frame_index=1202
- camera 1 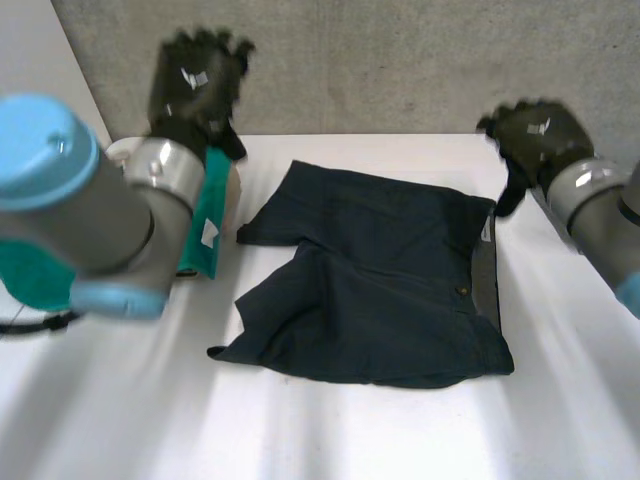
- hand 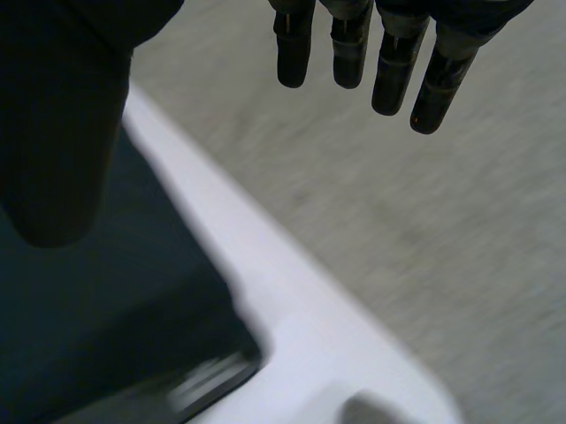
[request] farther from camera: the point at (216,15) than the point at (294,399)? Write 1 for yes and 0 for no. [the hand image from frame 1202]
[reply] 1
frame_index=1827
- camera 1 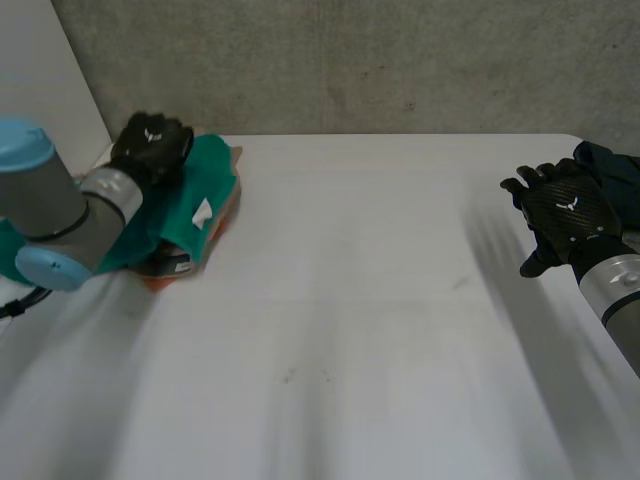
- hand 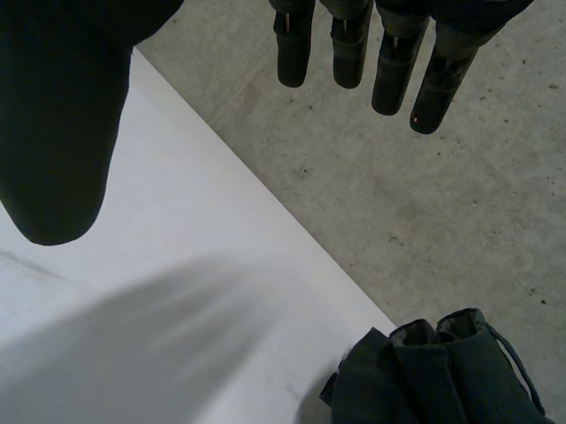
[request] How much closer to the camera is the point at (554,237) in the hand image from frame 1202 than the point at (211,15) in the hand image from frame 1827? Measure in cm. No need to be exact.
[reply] 18
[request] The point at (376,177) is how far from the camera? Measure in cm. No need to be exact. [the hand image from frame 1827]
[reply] 62
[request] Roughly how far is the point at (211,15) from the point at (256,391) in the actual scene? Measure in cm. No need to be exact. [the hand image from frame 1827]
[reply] 70
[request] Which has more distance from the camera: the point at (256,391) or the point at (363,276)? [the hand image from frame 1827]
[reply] point at (363,276)
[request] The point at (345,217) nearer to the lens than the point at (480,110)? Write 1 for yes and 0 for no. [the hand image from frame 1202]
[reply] 0
